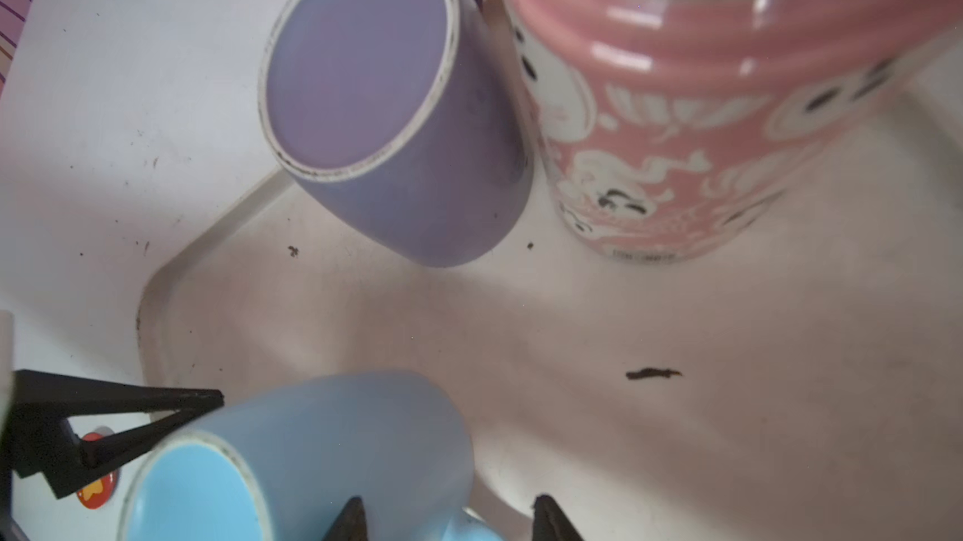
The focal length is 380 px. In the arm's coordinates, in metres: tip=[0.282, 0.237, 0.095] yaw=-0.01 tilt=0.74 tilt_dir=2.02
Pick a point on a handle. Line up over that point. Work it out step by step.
Handle: at (466, 536)
Where the gripper would land: (505, 454)
Gap right in the image ≈ -0.010 m
Gap up in the image ≈ -0.022 m
Image right, in the arm's axes = (cos(yaw), sin(yaw)) = (cos(-0.01), sin(-0.01)) = (1.000, -0.010)
Image up, in the arm's axes = (-sin(yaw), cos(yaw)) = (0.010, 1.000)
Move = gap right * image right + gap up * image up = -0.010 * (1.000, -0.010) + (-0.022) * (0.010, 1.000) = (-0.010, -0.022) m
Target = tip + move = (0.282, 0.237) + (-0.010, -0.022) = (0.272, 0.215) m
Length of the move = sqrt((-0.010)^2 + (-0.022)^2) = 0.024 m
Lined up already (within 0.02 m)? 0.024 >= 0.02, so no
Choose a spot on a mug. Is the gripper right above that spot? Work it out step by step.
Mug: at (391, 127)
Where the gripper would land: (505, 454)
Gap right in the image ≈ -0.011 m
Gap up in the image ≈ 0.098 m
Image right, in the arm's axes = (cos(yaw), sin(yaw)) = (cos(-0.01), sin(-0.01)) = (1.000, -0.010)
Image up, in the arm's axes = (-sin(yaw), cos(yaw)) = (0.010, 1.000)
Move = gap right * image right + gap up * image up = -0.011 * (1.000, -0.010) + 0.098 * (0.010, 1.000) = (-0.010, 0.098) m
Target = tip + move = (0.282, 0.237) + (-0.010, 0.098) = (0.272, 0.335) m
Length of the move = sqrt((-0.010)^2 + 0.098^2) = 0.099 m
Lined up (within 0.02 m)? 0.099 >= 0.02, so no
